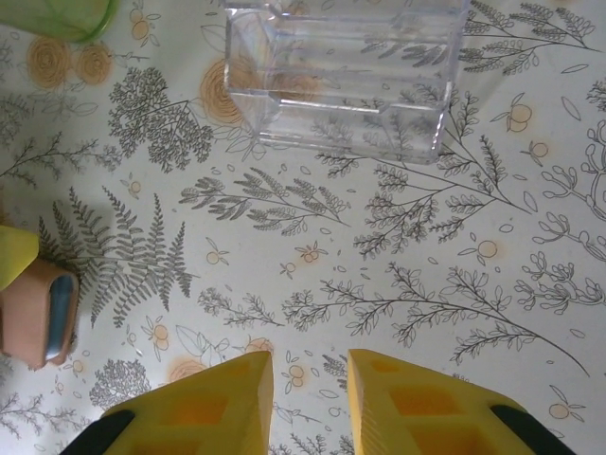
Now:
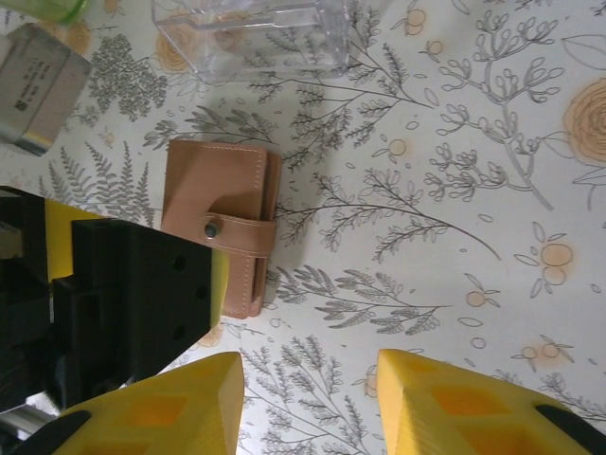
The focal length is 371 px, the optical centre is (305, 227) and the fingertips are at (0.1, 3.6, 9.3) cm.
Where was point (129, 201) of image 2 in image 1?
[159, 262]
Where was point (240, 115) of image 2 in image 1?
[305, 186]
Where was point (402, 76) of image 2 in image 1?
[500, 174]
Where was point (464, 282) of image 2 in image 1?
[548, 393]
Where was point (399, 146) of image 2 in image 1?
[489, 248]
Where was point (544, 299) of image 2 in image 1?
out of view
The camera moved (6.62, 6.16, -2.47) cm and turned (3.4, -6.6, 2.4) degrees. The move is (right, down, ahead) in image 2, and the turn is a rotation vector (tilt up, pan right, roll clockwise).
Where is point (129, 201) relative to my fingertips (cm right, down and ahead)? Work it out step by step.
In image 1: (159, 262)
Lens distortion: small
Corrected for the turn = (159, 262) rotated by (-3.4, 6.6, -2.4) degrees = (207, 288)
Disparity in y = 288 - 201 = 87 px
Pixels from centre = 288 - 227 = 61 px
Depth = (focal length * move down - pixels from centre * move ahead) / disparity = (371 * 6.16 - 61 * (-2.47)) / 87 = (2285.36 - (-150.67)) / 87 = 2436.03 / 87 = 28.0 cm
Right of the camera = (x - centre x) * depth / focal length = (129 - 305) * 28.0 / 371 = -13.3 cm
Down from the camera = (y - centre y) * depth / focal length = (201 - 227) * 28.0 / 371 = -2.0 cm
Offset = (right, down, depth) - fingertips = (-13.3, -2.0, 28.0) - (0.1, 3.6, 9.3) = (-13.4, -5.6, 18.7) cm
Between the fingers? no
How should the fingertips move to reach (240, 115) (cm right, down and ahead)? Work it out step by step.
In image 1: (305, 186)
Lens distortion: small
Corrected for the turn = (305, 186) rotated by (-3.4, 6.6, -2.4) degrees = (347, 207)
Disparity in x = 347 - 240 = 107 px
Pixels from centre = 347 - 305 = 42 px
Depth = (focal length * move right - pixels from centre * move ahead) / disparity = (371 * 6.62 - 42 * (-2.47)) / 107 = (2456.02 - (-103.74)) / 107 = 2559.76 / 107 = 23.9 cm
Right of the camera = (x - centre x) * depth / focal length = (240 - 305) * 23.9 / 371 = -4.2 cm
Down from the camera = (y - centre y) * depth / focal length = (115 - 227) * 23.9 / 371 = -7.2 cm
Offset = (right, down, depth) - fingertips = (-4.2, -7.2, 23.9) - (0.1, 3.6, 9.3) = (-4.3, -10.8, 14.6) cm
Between the fingers? no
